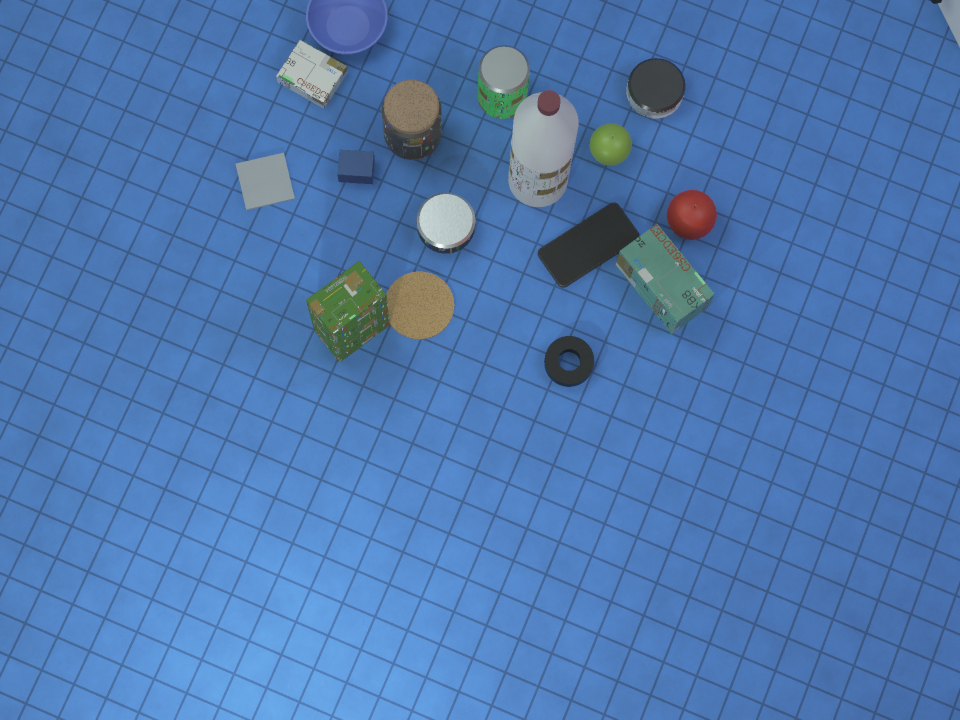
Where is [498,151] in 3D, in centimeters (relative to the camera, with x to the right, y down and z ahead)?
(2.7, -30.8, 280.9)

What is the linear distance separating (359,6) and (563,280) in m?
0.52

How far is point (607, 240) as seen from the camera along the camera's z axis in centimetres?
277.1

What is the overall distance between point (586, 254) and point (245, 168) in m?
0.52

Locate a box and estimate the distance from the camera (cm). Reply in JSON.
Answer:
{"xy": [664, 278], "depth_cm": 269.0}

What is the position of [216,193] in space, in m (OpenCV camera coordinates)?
(-0.386, -0.244, 2.786)

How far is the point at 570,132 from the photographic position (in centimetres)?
255.8

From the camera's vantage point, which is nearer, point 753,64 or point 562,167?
point 562,167

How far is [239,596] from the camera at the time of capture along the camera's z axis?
8.685ft

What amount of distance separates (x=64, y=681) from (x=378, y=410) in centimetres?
57.3

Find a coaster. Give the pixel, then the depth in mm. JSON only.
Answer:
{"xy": [420, 305], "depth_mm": 2747}

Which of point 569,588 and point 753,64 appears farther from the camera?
point 753,64

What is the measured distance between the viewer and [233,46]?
2.84 m

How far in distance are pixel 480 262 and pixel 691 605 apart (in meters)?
0.58

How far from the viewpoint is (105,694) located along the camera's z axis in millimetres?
2612

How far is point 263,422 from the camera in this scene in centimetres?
270.6

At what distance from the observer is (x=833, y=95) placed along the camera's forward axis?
2839mm

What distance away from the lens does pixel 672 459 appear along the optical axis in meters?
2.70
